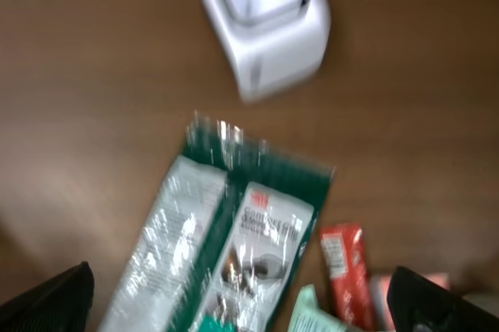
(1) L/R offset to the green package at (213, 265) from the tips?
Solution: Left: 2.5 cm.
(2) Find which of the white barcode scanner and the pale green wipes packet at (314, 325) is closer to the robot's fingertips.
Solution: The pale green wipes packet.
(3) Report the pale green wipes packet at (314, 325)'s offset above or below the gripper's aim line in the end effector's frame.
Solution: Down: 12.4 cm.
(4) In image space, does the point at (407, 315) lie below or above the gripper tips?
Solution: Below.
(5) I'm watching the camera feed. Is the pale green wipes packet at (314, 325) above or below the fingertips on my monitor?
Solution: Below.
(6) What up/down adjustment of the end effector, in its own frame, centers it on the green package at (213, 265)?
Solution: Down: 11.4 cm.
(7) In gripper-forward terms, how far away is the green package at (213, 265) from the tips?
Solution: 13.3 cm.
